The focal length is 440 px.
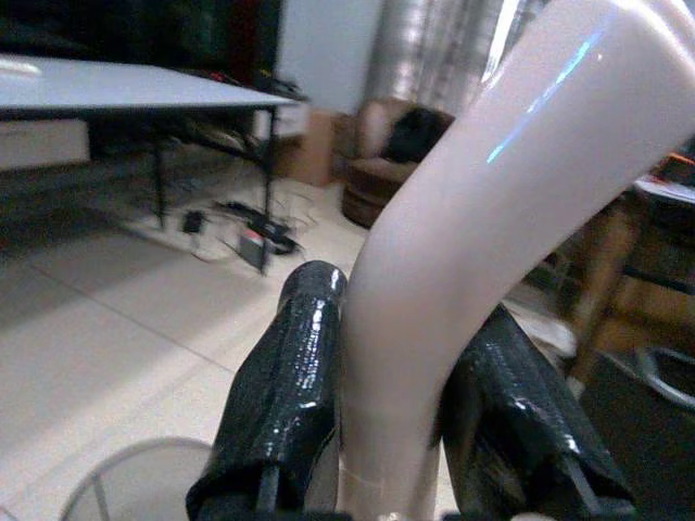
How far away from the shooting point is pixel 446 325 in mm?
65

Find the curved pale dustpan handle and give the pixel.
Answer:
(489, 206)

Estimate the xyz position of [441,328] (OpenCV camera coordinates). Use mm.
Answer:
(14, 11, 65)

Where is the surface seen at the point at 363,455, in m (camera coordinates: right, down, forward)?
(0.003, 0.035, 0.077)

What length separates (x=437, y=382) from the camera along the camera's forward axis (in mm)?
69

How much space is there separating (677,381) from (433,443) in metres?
1.130

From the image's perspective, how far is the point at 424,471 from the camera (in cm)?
8.0

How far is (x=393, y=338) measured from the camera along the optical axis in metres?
0.066

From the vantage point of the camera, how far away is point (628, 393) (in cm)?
96.9

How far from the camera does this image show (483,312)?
0.066 meters

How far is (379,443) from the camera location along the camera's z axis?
0.075 m

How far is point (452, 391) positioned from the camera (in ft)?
0.225

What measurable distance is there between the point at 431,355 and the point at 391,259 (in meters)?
0.016

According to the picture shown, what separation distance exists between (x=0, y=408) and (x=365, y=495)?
1.187 meters
